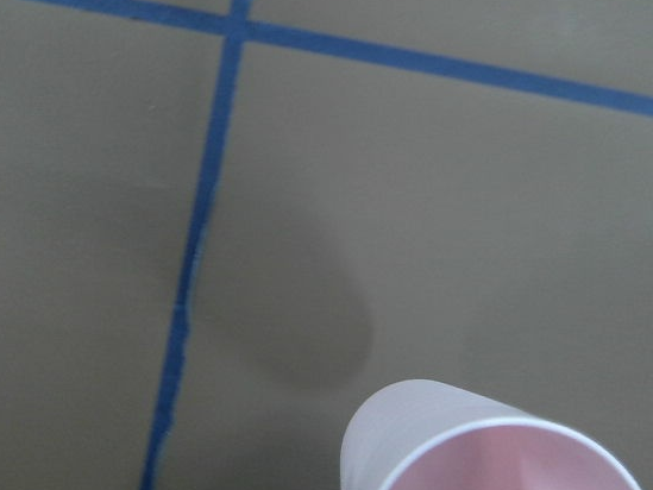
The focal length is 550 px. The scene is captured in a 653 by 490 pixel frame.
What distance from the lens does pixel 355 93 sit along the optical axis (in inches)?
10.53

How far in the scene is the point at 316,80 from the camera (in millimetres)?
266

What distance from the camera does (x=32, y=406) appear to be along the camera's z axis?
25.7 centimetres

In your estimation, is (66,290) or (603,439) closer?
(66,290)

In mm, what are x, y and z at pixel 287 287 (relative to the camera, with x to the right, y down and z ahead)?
(-19, 20, 267)

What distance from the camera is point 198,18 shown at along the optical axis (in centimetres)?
26.0

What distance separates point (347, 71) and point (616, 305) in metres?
0.18

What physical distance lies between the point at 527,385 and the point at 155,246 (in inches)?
7.60

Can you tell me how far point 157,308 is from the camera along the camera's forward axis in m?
0.26

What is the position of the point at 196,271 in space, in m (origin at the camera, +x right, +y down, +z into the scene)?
(-0.062, 0.013, 0.263)

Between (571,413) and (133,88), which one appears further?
(571,413)

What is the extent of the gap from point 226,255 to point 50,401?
4.21 inches

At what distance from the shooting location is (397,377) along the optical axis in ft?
0.89

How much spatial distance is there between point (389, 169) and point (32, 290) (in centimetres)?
17.9

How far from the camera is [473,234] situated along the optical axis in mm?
274

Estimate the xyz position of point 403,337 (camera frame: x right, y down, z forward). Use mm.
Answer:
(38, 45, 271)

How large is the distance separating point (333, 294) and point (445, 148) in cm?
9.0

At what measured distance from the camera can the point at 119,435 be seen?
0.26 meters

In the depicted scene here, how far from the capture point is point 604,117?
278mm

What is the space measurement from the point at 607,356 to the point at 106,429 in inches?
9.68
